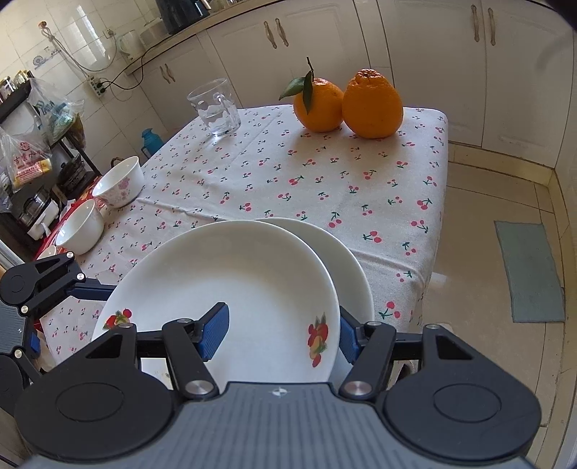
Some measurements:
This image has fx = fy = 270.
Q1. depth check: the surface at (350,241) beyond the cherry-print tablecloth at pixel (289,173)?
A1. no

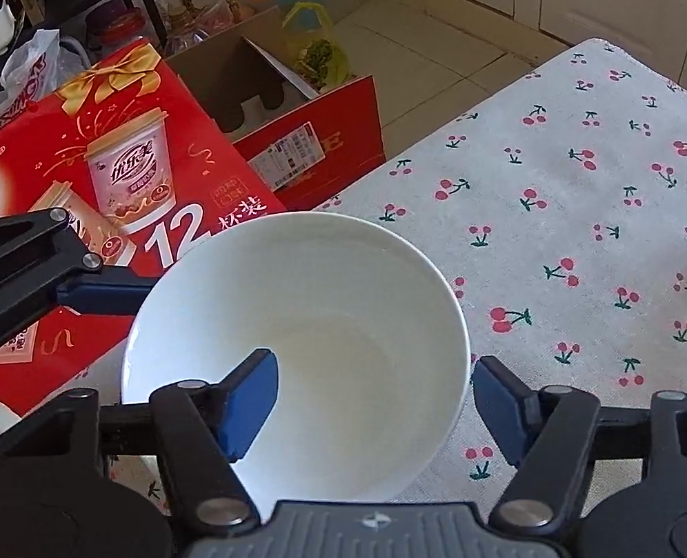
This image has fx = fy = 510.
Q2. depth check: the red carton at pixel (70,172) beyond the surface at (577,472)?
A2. yes

